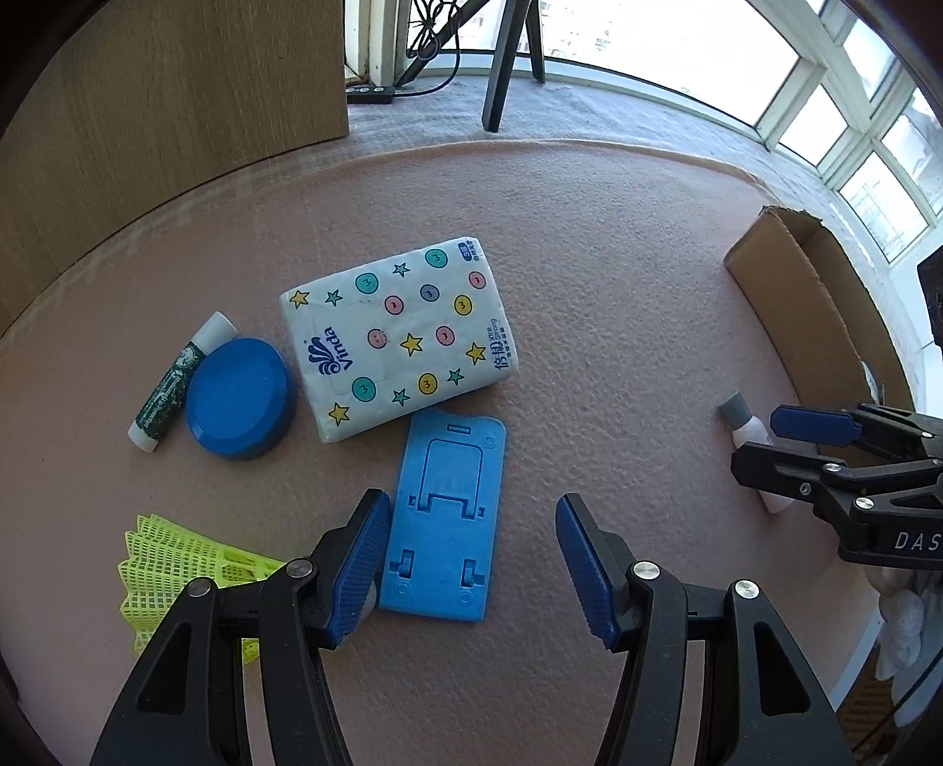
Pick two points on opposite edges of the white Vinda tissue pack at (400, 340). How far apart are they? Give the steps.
True span ≈ 5.2 cm
Opposite edges: (373, 261), (423, 408)
Span in the image = √((423 - 373)² + (408 - 261)²) = 155 px
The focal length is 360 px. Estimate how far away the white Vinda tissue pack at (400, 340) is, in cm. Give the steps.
Depth = focal length · true span / span in the image = 360 · 5.2 / 155 = 12.1 cm
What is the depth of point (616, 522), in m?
0.137
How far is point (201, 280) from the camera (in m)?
0.149
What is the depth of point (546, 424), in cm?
14.8
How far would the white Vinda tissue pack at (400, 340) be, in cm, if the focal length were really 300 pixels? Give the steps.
Depth = focal length · true span / span in the image = 300 · 5.2 / 155 = 10.1 cm
